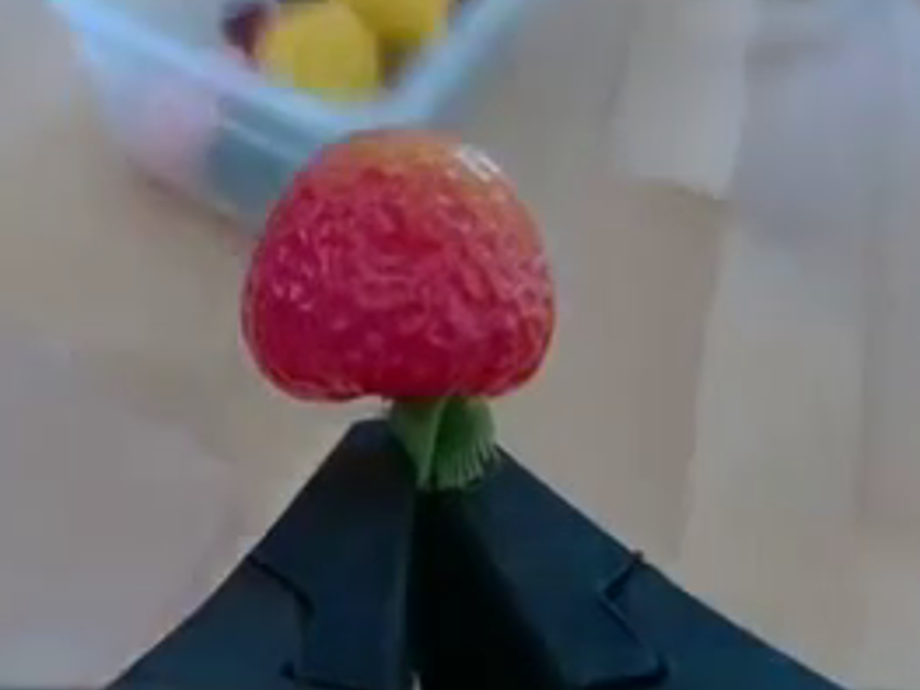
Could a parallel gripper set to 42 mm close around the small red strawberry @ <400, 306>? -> yes
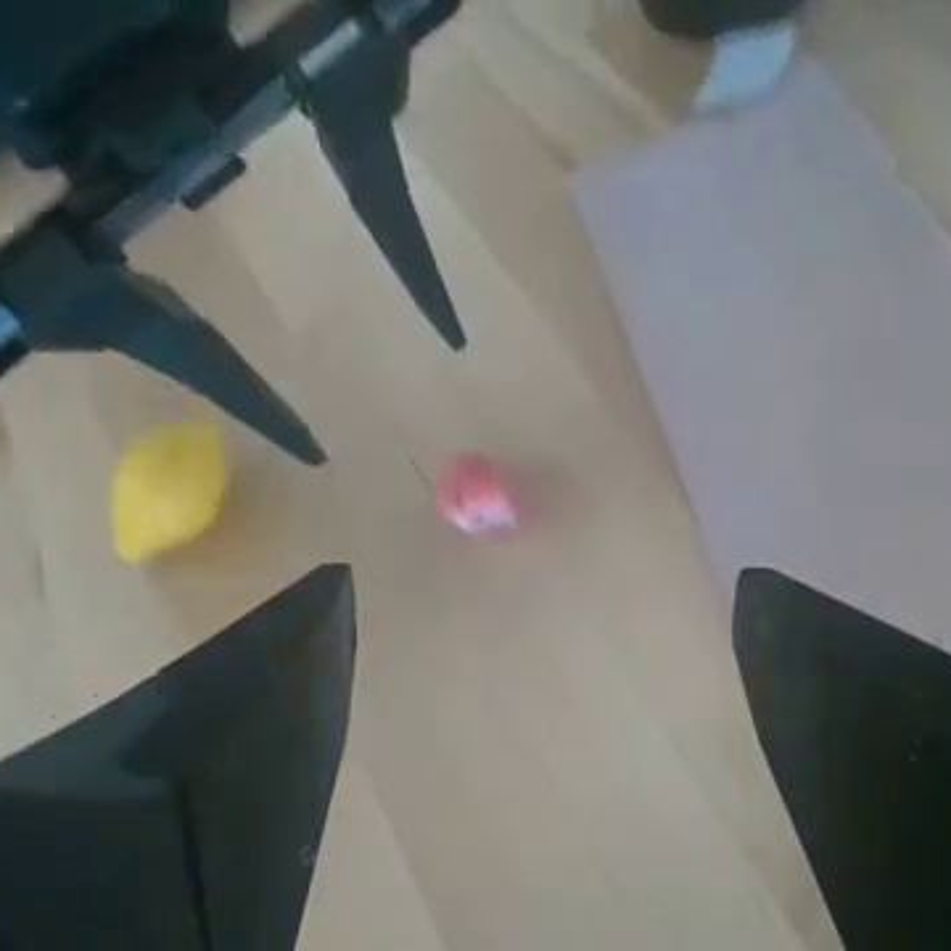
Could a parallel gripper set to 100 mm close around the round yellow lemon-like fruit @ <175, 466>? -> yes
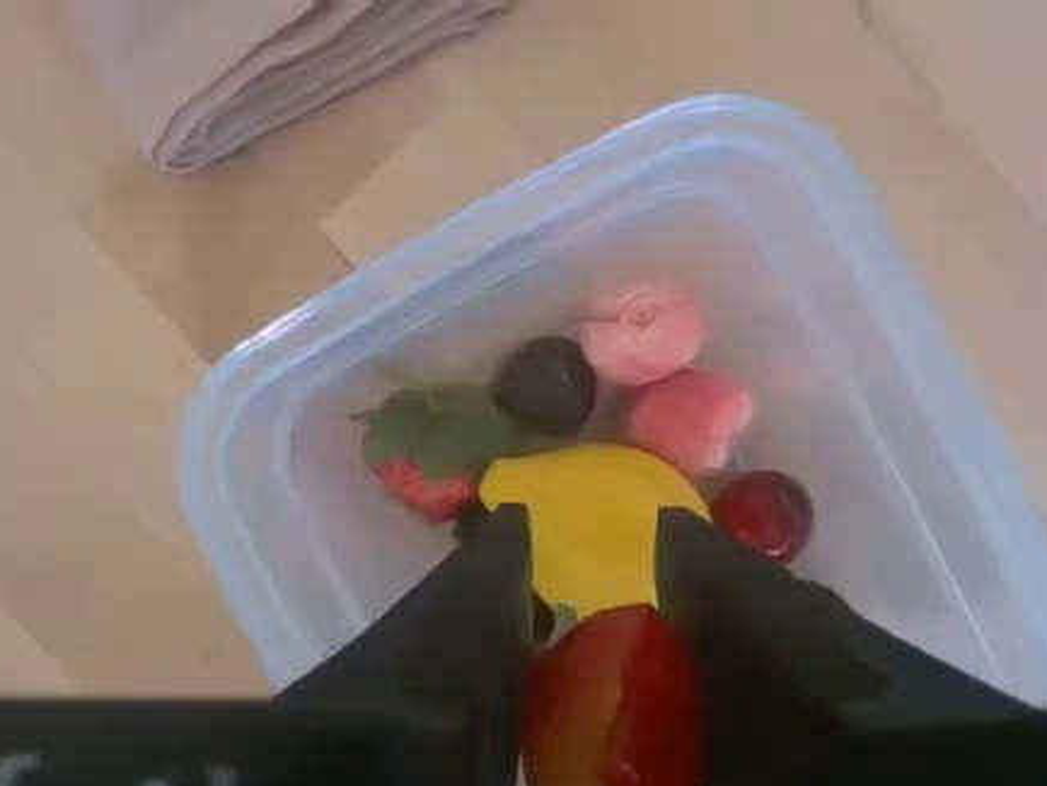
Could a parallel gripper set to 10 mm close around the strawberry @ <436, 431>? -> no
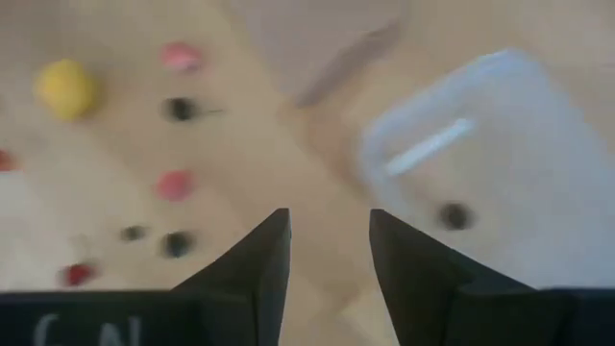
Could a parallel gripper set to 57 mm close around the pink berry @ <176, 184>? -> yes
